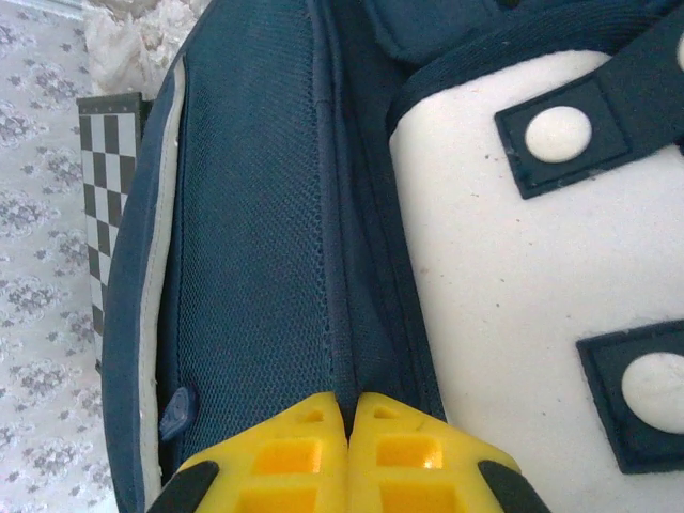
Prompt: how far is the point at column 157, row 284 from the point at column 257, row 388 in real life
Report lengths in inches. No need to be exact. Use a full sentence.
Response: The vector from the point at column 257, row 388 to the point at column 157, row 284 has a length of 3 in.

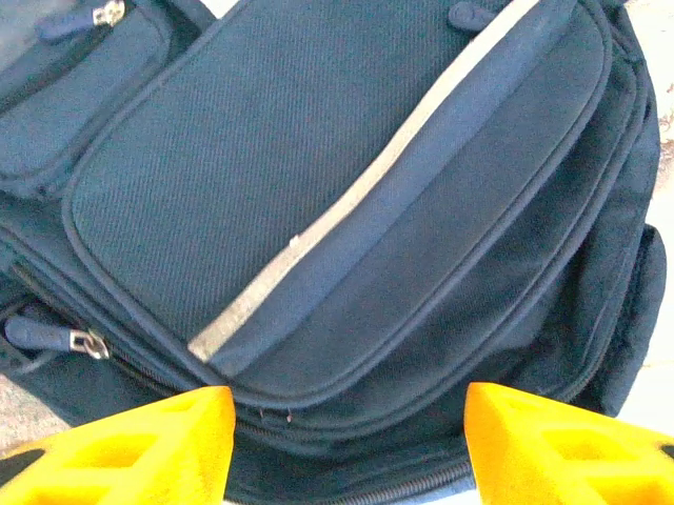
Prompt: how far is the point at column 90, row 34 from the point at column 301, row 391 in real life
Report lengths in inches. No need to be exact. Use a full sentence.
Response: The vector from the point at column 301, row 391 to the point at column 90, row 34 has a length of 8 in.

